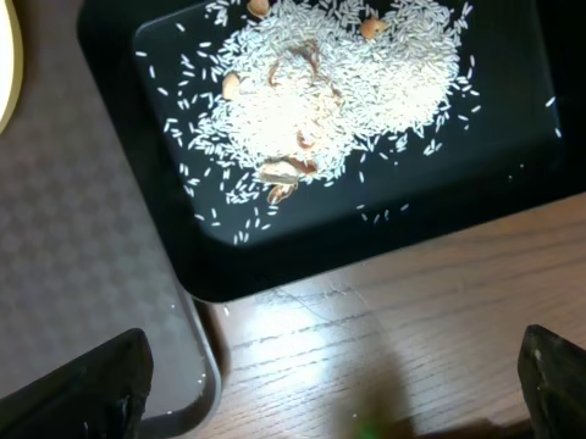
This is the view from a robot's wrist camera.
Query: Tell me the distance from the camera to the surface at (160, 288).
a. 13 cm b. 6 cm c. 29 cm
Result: c
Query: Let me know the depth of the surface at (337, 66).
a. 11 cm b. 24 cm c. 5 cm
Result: b
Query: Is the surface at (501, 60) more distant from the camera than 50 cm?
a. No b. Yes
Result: a
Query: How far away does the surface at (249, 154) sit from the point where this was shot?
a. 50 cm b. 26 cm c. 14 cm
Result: b
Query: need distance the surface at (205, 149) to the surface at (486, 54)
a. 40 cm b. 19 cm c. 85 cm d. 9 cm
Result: b
